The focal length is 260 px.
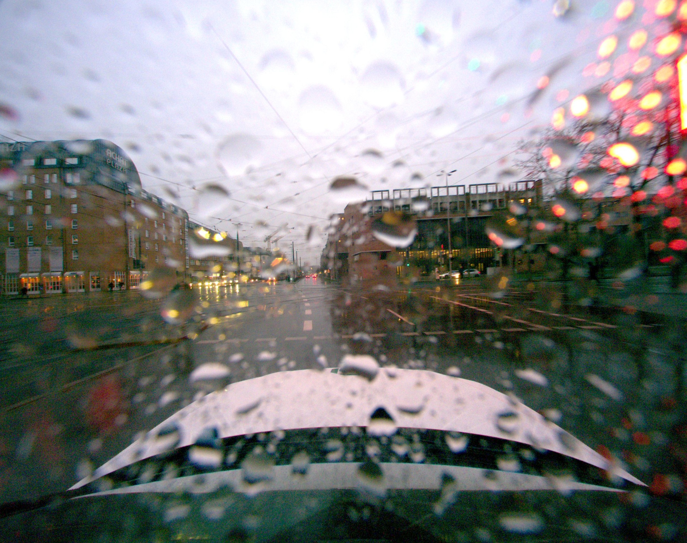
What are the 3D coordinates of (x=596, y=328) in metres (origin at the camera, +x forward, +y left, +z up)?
(6.50, -6.27, -1.47)

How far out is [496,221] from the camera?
123 ft

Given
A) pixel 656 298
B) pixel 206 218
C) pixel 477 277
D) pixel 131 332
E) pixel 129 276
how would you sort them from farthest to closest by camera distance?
pixel 129 276, pixel 477 277, pixel 206 218, pixel 656 298, pixel 131 332

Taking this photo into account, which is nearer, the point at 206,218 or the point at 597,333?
the point at 597,333

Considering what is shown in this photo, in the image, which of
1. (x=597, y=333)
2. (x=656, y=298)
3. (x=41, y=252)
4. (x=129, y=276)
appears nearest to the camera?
(x=597, y=333)

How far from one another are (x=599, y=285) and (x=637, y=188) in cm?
1344

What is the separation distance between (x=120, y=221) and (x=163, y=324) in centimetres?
5763

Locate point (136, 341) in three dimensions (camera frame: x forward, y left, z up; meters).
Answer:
(6.15, 5.06, -1.69)

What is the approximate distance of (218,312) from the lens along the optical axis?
11.9 metres

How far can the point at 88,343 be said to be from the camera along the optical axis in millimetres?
6223

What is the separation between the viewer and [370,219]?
5906 cm

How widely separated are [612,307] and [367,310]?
1960 inches

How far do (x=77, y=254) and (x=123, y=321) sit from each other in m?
53.3

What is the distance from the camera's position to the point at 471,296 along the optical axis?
47.0 feet

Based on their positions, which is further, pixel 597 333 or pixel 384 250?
pixel 384 250

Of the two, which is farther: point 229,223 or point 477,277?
point 477,277

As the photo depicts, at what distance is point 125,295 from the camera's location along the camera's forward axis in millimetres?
48486

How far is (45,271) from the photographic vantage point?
4632 cm

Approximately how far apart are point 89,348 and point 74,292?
5948cm

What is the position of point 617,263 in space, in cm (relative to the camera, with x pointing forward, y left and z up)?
(7912, -8288, 205)

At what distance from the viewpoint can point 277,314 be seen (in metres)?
10.0

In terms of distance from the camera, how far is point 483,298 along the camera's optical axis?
1323 centimetres

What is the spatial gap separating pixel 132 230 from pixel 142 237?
5158 mm
